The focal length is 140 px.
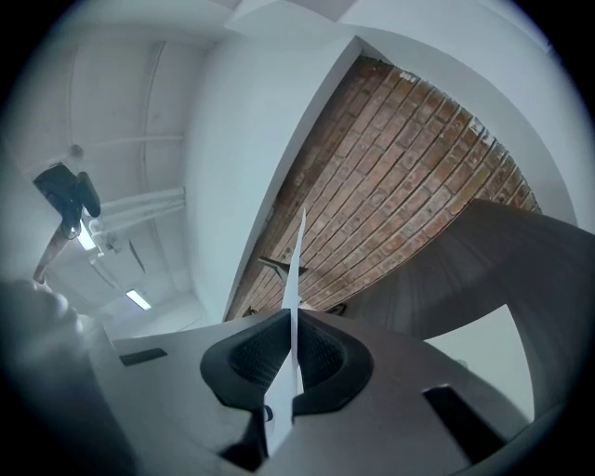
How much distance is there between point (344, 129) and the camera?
0.481 metres

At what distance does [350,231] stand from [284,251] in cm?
44.7

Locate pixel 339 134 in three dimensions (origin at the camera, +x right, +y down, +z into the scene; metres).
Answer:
(0.187, -0.441, 0.498)

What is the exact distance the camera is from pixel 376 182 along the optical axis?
48.3 cm

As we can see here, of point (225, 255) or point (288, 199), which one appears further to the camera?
point (225, 255)

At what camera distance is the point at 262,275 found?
1163 mm

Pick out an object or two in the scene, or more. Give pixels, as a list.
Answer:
- sheet [295,279]

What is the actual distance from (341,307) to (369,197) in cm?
53.5

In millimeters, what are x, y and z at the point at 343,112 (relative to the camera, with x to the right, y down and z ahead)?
(201, -525, 453)

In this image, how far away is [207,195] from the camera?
108.5 centimetres

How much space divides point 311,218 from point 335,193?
0.176 metres

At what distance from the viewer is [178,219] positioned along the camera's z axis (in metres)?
1.971

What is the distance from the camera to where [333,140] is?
1.719ft

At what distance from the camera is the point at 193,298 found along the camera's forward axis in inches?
144.61

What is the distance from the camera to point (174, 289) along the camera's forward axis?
3.173 m

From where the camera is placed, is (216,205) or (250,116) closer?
(250,116)

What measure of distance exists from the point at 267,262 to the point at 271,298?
1.922 feet

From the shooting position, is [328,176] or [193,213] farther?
[193,213]
